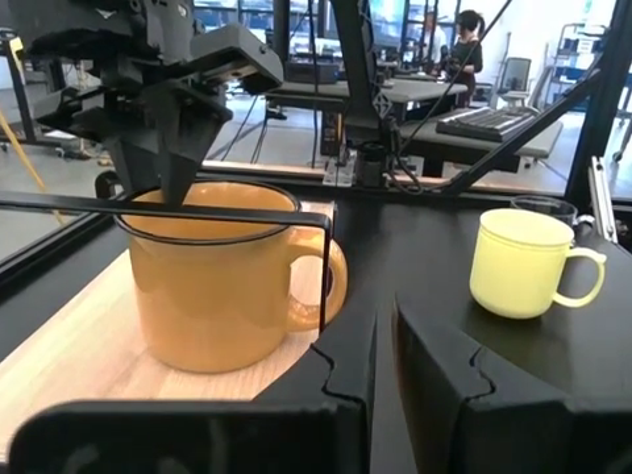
Operator: the depth at the spot at <26, 406>, in cm?
Robot: 25.2 cm
Operator: Which is more close to camera, the spot at <156, 67> or the spot at <508, 356>?
Robot: the spot at <156, 67>
Operator: What distance is the spot at <138, 329> from the camera at, in cm?
Robot: 32.0 cm
